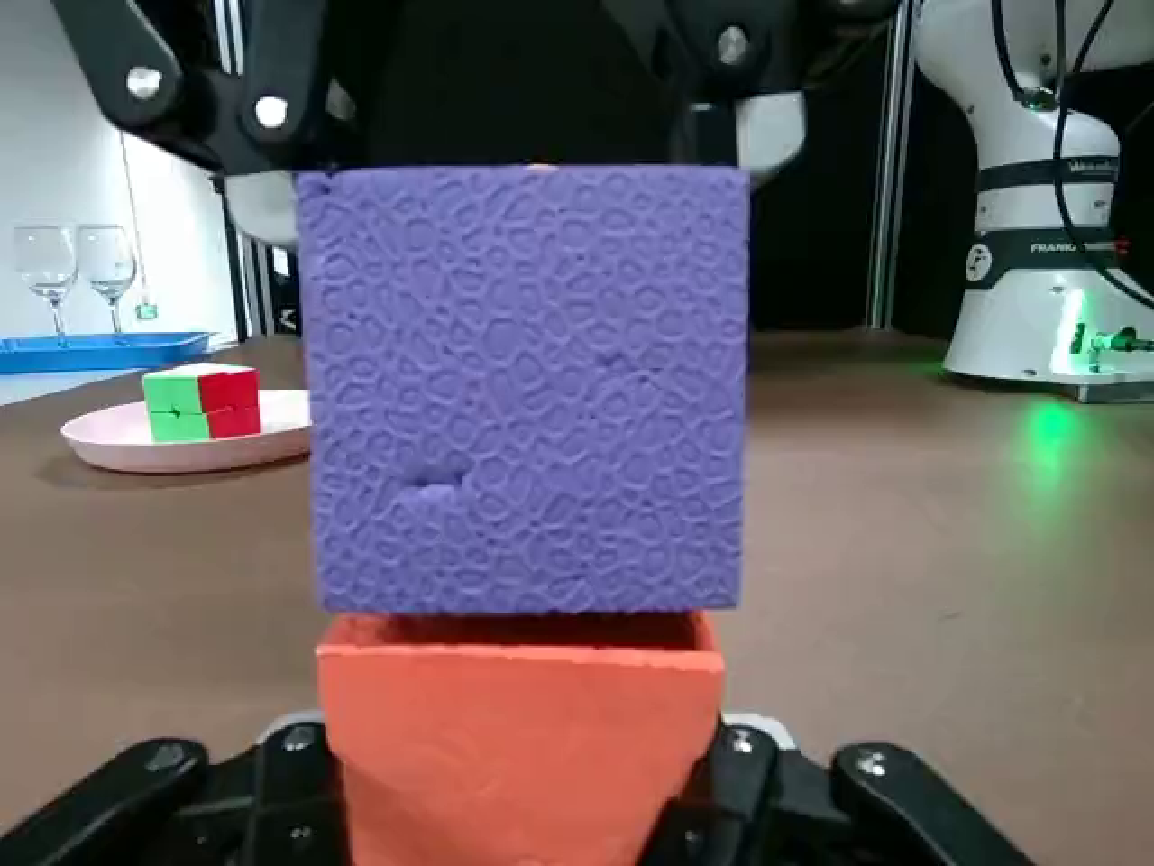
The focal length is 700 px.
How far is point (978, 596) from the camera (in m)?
0.253
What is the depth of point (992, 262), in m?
0.665
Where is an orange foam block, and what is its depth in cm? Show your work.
Position in the image: (498, 740)
Edge pixels: (331, 743), (710, 739)
Apparent size = √((710 - 331)² + (743 - 739)²) = 379 px
True size ≈ 5.5 cm
Depth = focal length · true size / apparent size = 700 · 5.5 / 379 = 10.2 cm
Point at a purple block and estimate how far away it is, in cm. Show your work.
Position in the image: (527, 332)
Edge pixels: (523, 169), (526, 613)
Apparent size = √((526 - 523)² + (613 - 169)²) = 444 px
True size ≈ 5.7 cm
Depth = focal length · true size / apparent size = 700 · 5.7 / 444 = 9.0 cm
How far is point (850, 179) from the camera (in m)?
1.294
